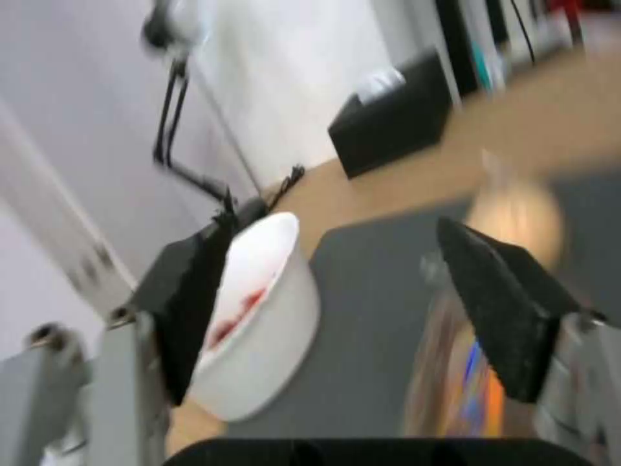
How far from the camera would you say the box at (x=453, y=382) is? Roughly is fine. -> 0.26 meters.
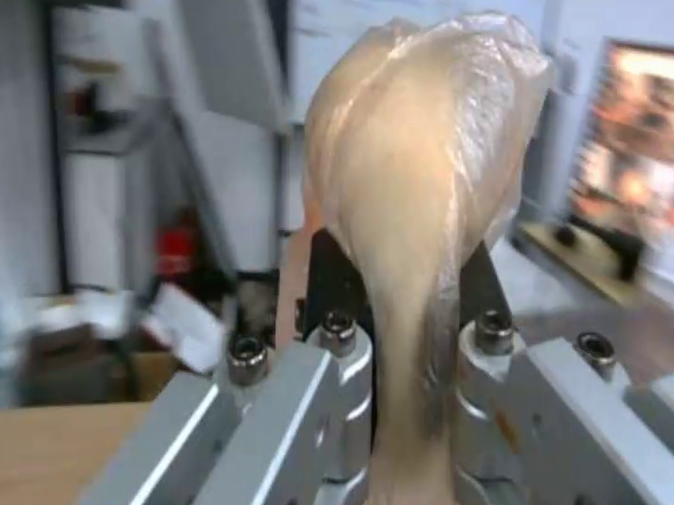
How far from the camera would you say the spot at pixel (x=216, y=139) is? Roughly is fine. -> 2.72 meters.
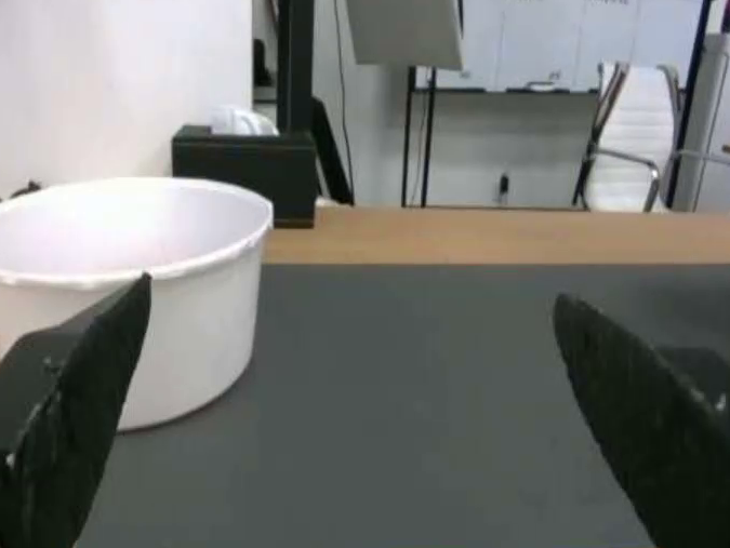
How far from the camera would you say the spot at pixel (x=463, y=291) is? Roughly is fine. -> 0.59 meters.
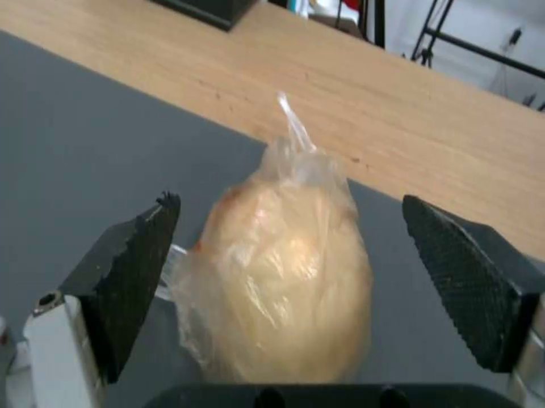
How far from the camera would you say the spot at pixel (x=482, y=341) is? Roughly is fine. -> 0.08 meters.
